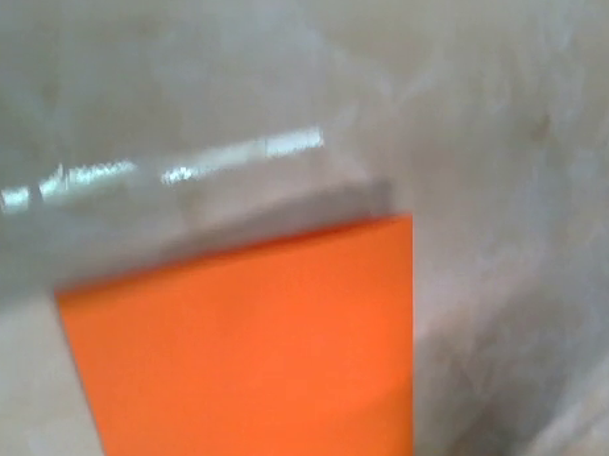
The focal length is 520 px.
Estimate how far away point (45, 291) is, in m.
0.109
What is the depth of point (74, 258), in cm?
11.1
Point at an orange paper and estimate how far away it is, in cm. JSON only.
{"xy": [233, 367], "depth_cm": 13.8}
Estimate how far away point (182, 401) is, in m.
0.132
